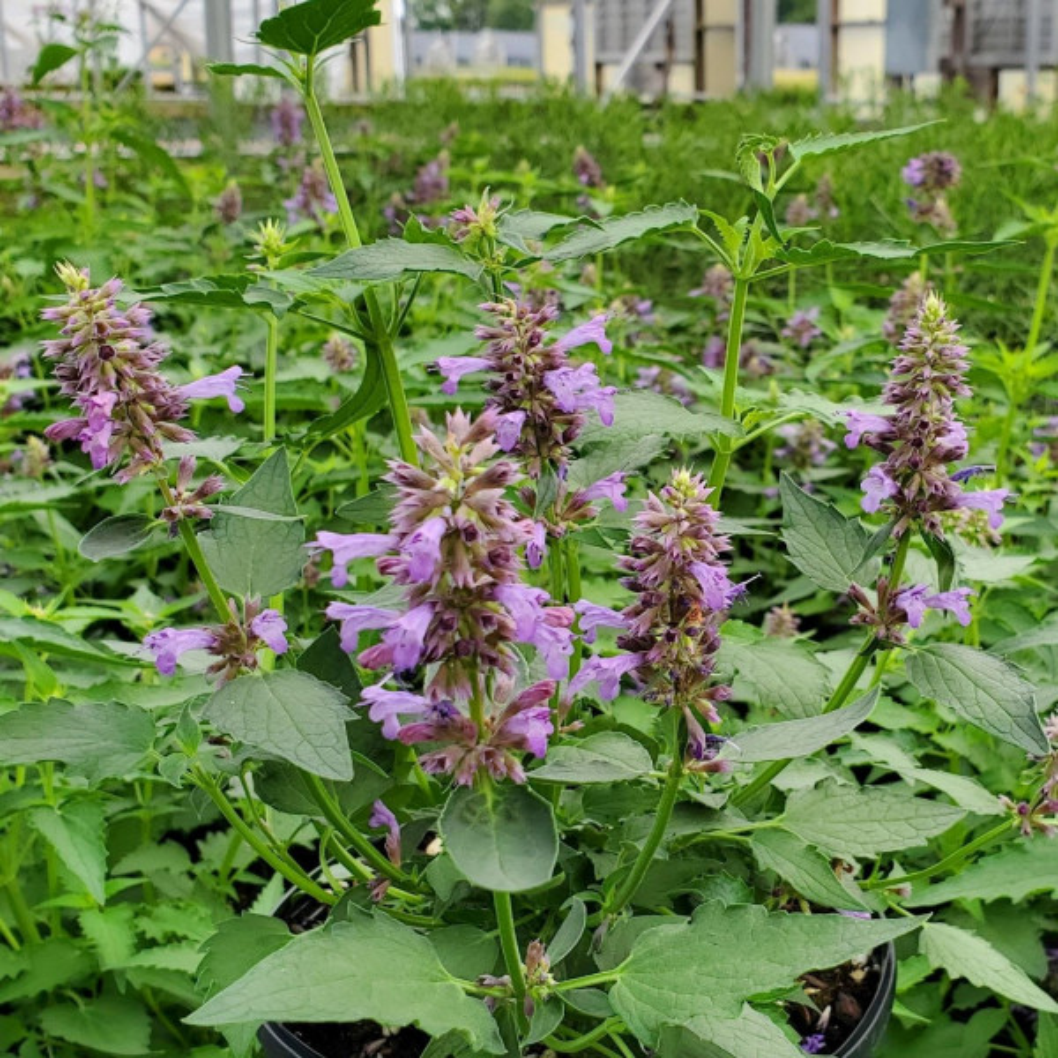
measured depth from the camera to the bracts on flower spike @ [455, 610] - 464 mm
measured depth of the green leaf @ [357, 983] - 478 mm
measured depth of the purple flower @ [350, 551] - 487 mm
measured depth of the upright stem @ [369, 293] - 610 mm
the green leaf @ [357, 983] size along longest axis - 69 mm
